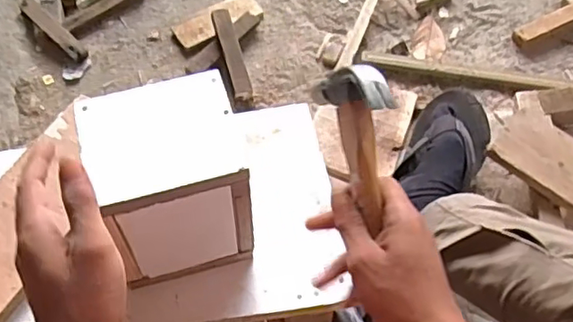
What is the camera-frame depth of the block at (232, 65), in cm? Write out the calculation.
Edge pixels: (219, 9), (247, 108)
Real span parallel to the image plane ≈ 18.1 cm
Apparent span = √((247 - 219)² + (108 - 9)²) = 103 px
Focal length ≈ 570 px
Depth = focal length · real span / apparent span = 570 · 18.1 / 103 = 100.2 cm
